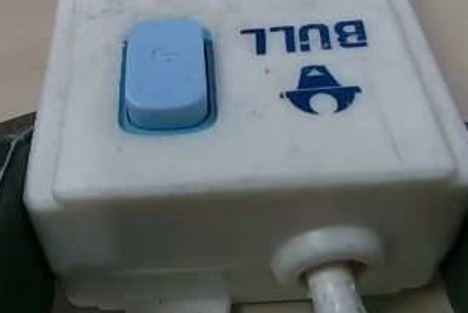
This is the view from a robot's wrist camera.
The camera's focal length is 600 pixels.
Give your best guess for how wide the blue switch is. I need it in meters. Approximately 0.010 metres.
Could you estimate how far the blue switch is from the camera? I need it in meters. Approximately 0.077 metres.
